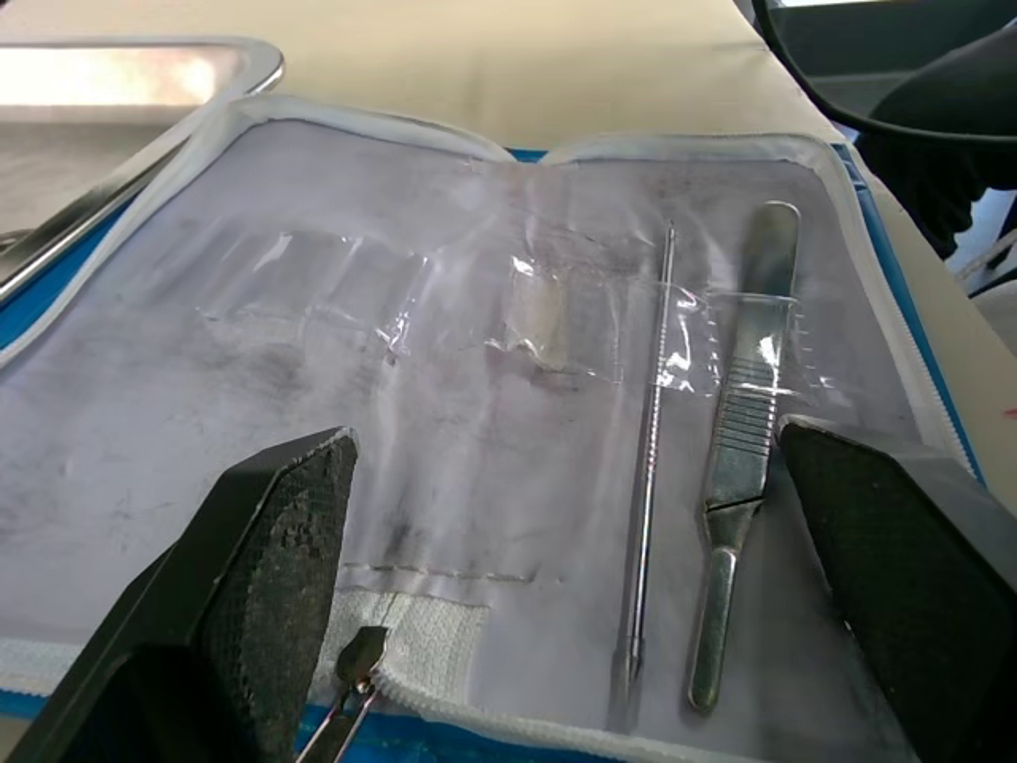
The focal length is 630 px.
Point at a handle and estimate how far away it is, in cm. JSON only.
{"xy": [704, 690], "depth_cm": 7.9}
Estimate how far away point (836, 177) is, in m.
0.14
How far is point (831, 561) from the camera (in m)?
0.08
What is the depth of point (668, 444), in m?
0.10
